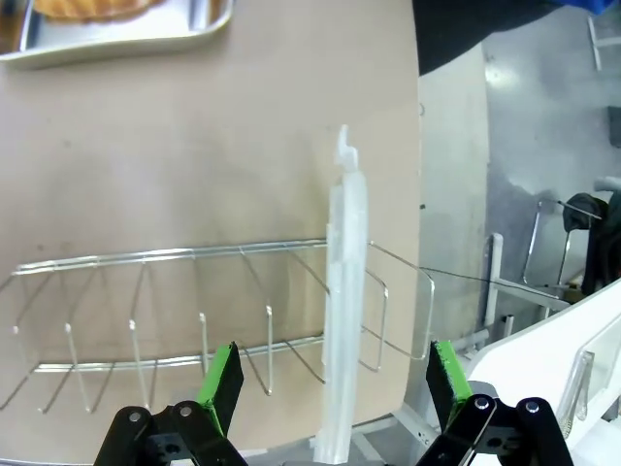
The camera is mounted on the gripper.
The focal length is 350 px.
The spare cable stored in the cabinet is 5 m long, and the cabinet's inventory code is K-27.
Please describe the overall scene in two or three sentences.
A metal wire rack stands on a beige work surface, with a long, translucent whitish object positioned at its right side. Part of a metal tray holding a golden-brown item is visible at the upper left, and two black gripper fingers with green pads extend from the bottom. Beyond the surface, a grey floor and some white furniture or equipment can be seen.
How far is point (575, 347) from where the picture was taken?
About 543 mm
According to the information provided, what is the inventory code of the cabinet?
The code is K-27.
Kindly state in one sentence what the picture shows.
The picture shows a robotic gripper above a beige work surface that holds a wire rack, a long translucent object and part of a metal tray.
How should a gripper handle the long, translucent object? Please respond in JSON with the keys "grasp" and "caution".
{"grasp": "Close the fingers gently on its two long sides, near the middle.", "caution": "Use light force in case it is flexible, and lift it clear of the nearby wires."}
